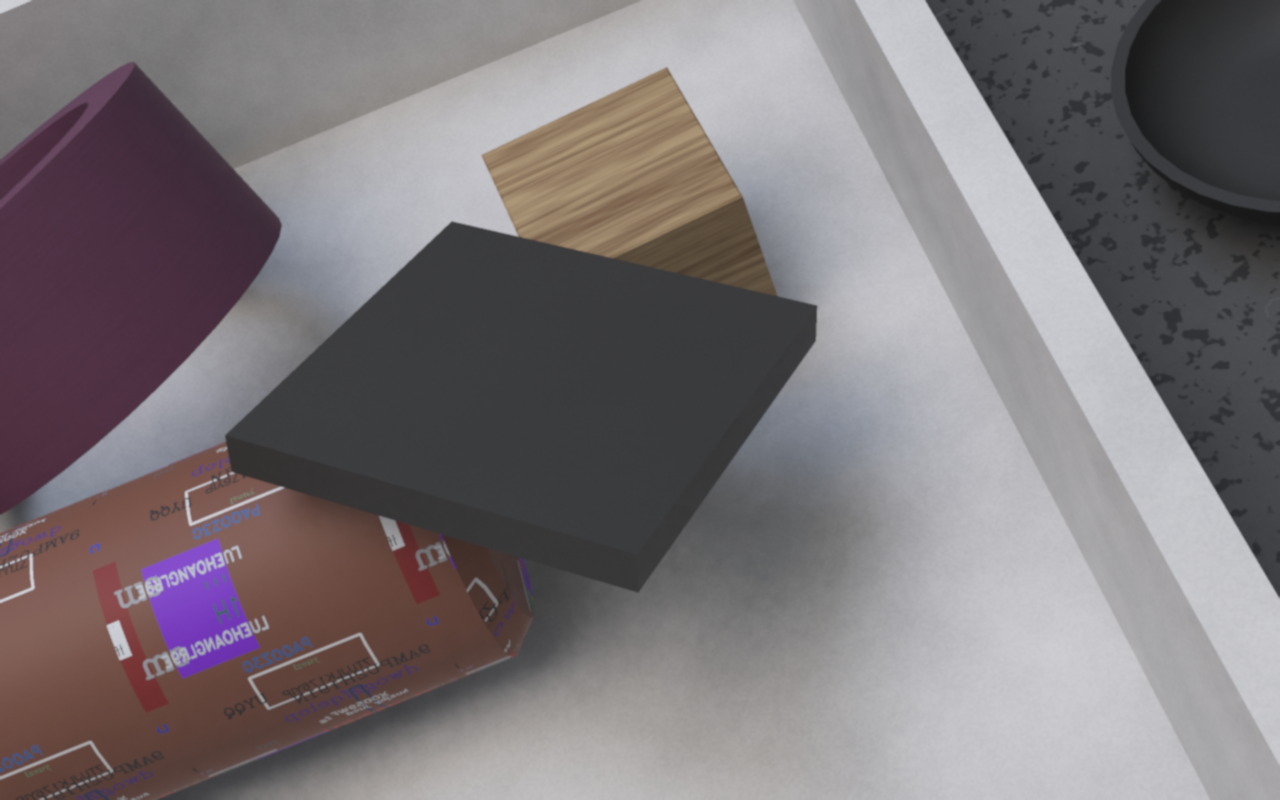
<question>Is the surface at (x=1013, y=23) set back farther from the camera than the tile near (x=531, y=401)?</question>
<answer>Yep</answer>
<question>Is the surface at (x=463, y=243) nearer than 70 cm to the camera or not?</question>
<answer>Yep</answer>
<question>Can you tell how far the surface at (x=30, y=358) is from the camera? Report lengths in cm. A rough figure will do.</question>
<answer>40 cm</answer>
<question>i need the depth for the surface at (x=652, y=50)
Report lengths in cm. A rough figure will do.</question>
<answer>51 cm</answer>
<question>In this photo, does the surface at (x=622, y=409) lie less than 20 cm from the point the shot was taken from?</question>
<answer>Nope</answer>
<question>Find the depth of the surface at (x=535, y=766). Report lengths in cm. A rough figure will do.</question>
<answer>40 cm</answer>
